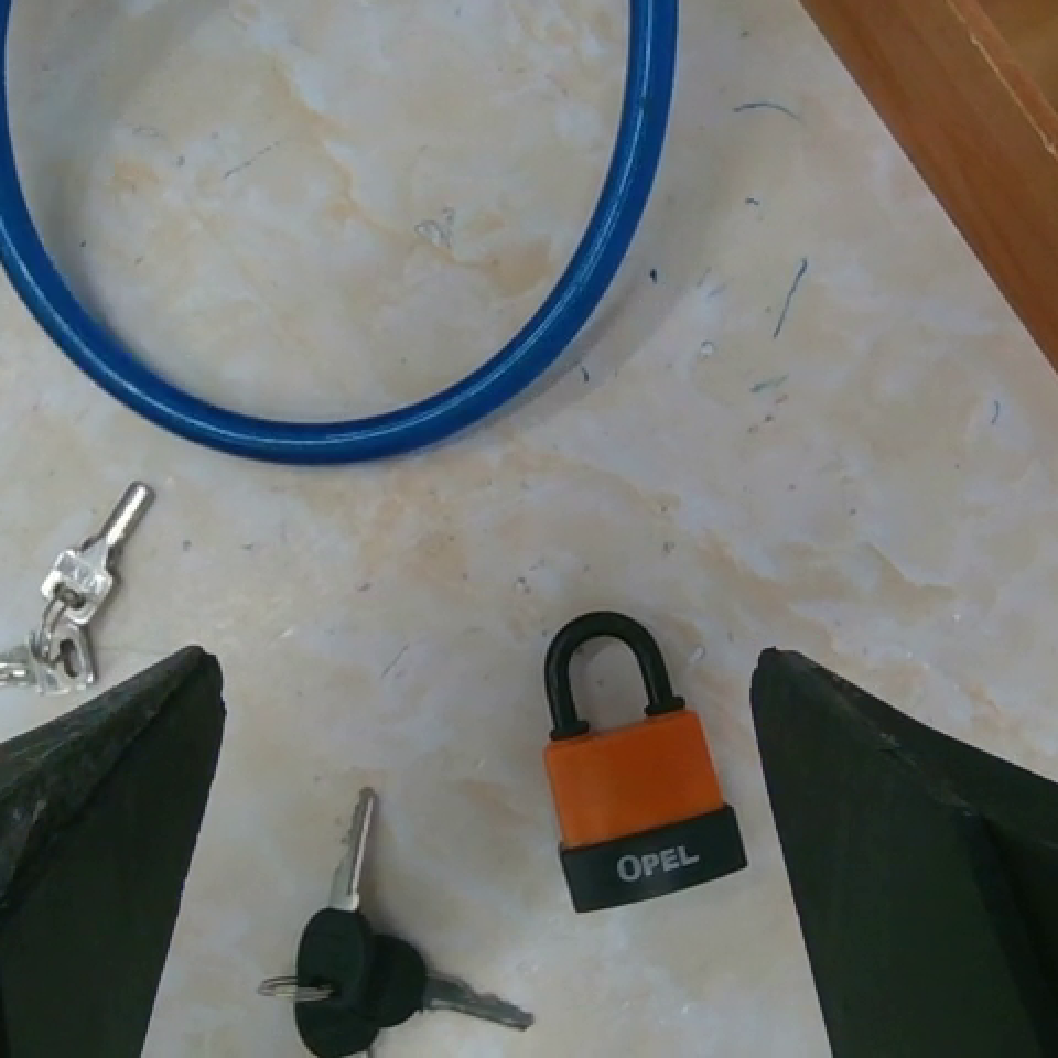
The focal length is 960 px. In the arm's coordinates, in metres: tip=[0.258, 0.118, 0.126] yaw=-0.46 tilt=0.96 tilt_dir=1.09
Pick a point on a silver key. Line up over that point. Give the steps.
Silver key: pixel (82, 578)
Where the gripper would land: (490, 650)
Error right in the picture ≈ -0.112 m
Error up in the picture ≈ 0.018 m
Picture right, in the arm's axes = (cos(yaw), sin(yaw)) = (cos(-0.46), sin(-0.46)) = (0.896, -0.444)
Picture up, in the arm's axes = (-sin(yaw), cos(yaw)) = (0.444, 0.896)
Move = error right × picture right + error up × picture up = -0.112 × (0.896, -0.444) + 0.018 × (0.444, 0.896) = (-0.092, 0.066) m
Goal = tip + move = (0.258, 0.118) + (-0.092, 0.066) = (0.166, 0.184) m
Length of the move = √((-0.092)² + 0.066²) = 0.113 m
Already lined up (within 0.02 m)? 0.113 ≥ 0.02, so no
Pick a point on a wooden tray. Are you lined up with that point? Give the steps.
Wooden tray: pixel (1017, 87)
Where the gripper would land: (490, 650)
Error right in the picture ≈ 0.123 m
Error up in the picture ≈ 0.133 m
Picture right, in the arm's axes = (cos(yaw), sin(yaw)) = (cos(-0.46), sin(-0.46)) = (0.896, -0.444)
Picture up, in the arm's axes = (-sin(yaw), cos(yaw)) = (0.444, 0.896)
Move = error right × picture right + error up × picture up = 0.123 × (0.896, -0.444) + 0.133 × (0.444, 0.896) = (0.169, 0.065) m
Goal = tip + move = (0.258, 0.118) + (0.169, 0.065) = (0.427, 0.183) m
Length of the move = √(0.169² + 0.065²) = 0.181 m
Lined up (within 0.02 m)? 0.181 ≥ 0.02, so no
